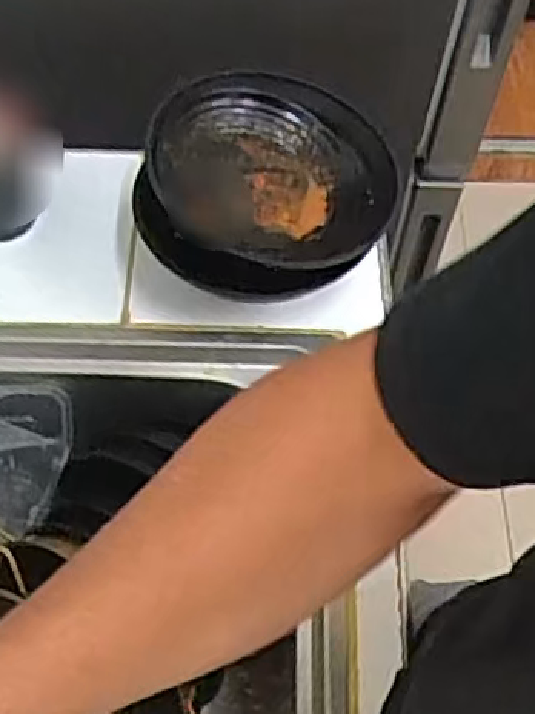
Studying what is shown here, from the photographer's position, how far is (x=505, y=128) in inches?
71.96

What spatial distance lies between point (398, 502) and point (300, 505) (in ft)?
0.135

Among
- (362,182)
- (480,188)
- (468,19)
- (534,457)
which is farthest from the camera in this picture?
(480,188)

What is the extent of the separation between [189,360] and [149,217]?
0.366ft

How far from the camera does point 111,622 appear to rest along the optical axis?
342mm

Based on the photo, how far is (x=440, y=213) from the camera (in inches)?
40.15

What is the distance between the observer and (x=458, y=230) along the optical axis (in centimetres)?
158.0

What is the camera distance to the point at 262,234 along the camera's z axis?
638 millimetres

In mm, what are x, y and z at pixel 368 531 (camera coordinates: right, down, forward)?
(40, 69, 362)

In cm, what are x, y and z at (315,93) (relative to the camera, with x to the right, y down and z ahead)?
(3.5, -19.5, 66.9)

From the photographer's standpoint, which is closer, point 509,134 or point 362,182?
point 362,182

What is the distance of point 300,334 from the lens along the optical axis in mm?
667

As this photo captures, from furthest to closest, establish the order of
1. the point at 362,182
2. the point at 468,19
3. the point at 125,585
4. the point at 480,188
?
the point at 480,188
the point at 468,19
the point at 362,182
the point at 125,585

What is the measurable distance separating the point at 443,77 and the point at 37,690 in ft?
2.356

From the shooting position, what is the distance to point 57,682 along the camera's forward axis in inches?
13.69

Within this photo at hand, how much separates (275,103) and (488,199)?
48.35 inches

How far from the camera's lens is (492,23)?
2.755 feet

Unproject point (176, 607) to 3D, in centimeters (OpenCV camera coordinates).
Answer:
(-3.5, 9.5, 34.5)

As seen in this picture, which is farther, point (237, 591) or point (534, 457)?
point (237, 591)

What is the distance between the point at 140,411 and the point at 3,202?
199mm

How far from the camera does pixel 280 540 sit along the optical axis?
348 mm

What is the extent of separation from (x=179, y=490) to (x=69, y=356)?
0.332m

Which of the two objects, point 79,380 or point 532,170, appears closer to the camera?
point 79,380
